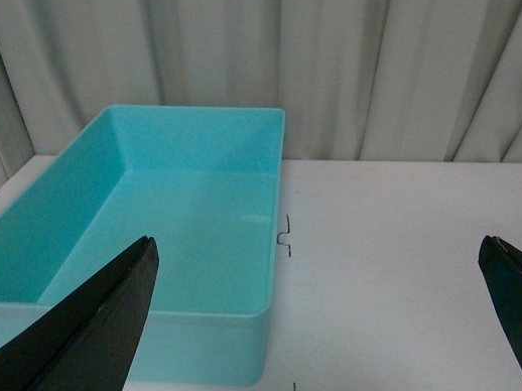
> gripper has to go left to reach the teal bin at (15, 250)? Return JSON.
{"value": true}
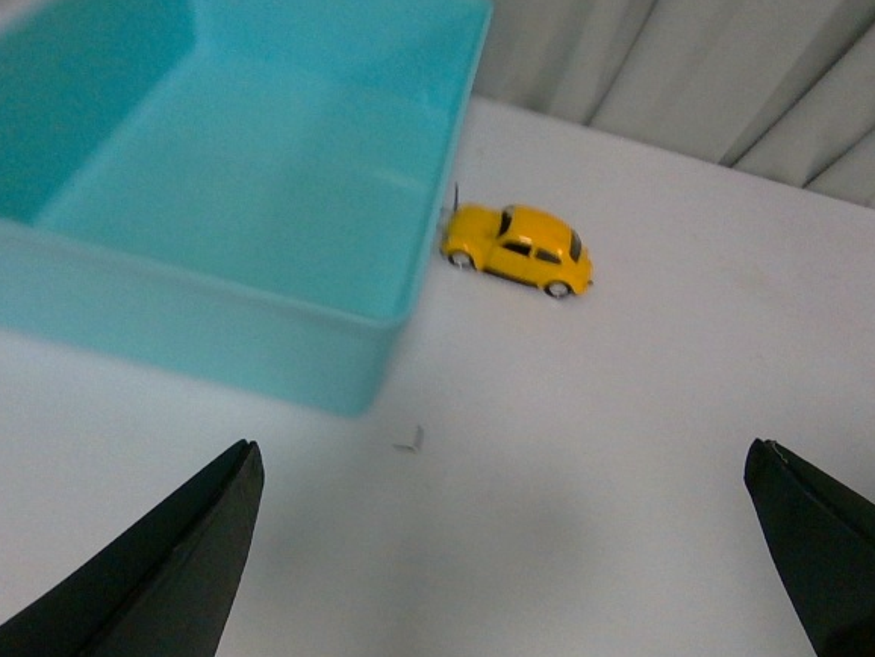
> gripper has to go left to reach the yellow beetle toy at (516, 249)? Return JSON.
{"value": false}
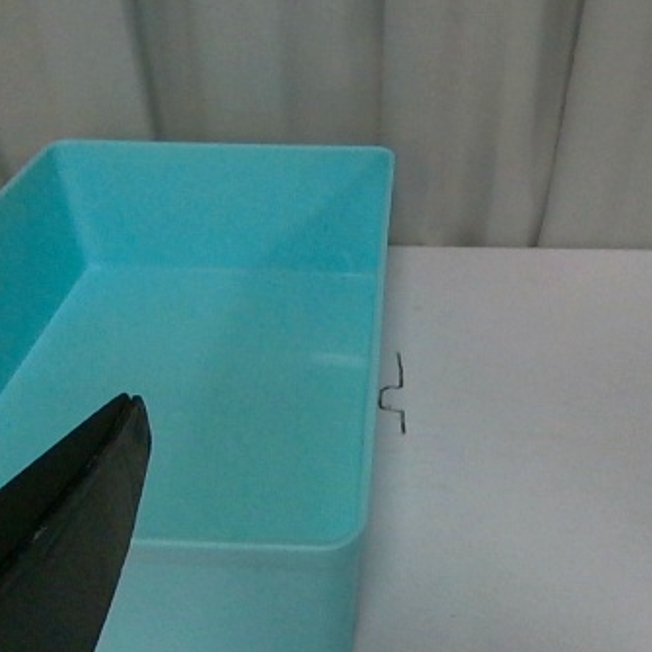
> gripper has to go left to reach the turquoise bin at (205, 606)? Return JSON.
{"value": true}
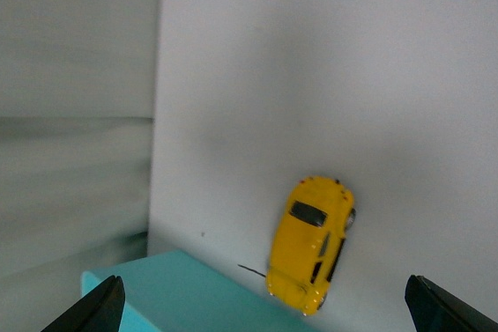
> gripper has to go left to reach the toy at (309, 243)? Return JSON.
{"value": false}
